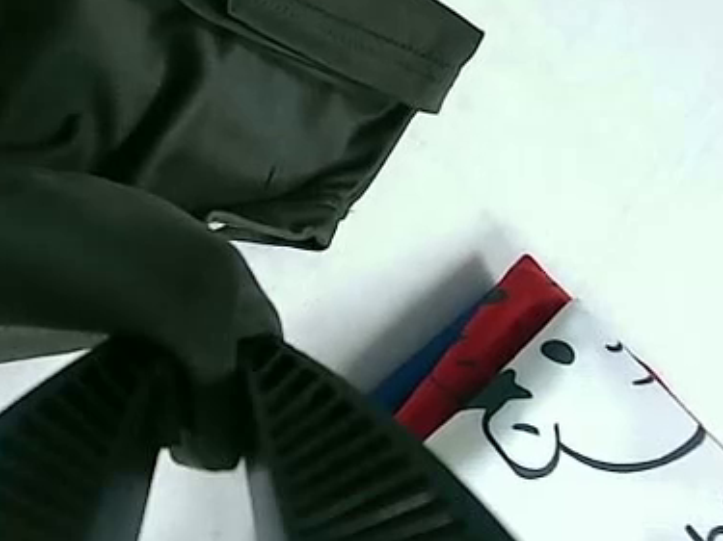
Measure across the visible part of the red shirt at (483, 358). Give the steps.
Physical span: about 2.0 cm
Opposite edges: (458, 333), (498, 372)
Span in pixels = sqrt((498 - 458)^2 + (372 - 333)^2) = 56 px
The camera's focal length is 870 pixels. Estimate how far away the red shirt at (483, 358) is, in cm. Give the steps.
Depth = focal length * physical span / span in pixels = 870 * 2.0 / 56 = 31.1 cm
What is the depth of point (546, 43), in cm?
35.9
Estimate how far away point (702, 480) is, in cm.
28.7
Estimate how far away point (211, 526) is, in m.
0.308
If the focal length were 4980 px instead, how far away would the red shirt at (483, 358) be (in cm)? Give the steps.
Depth = focal length * physical span / span in pixels = 4980 * 2.0 / 56 = 177.9 cm
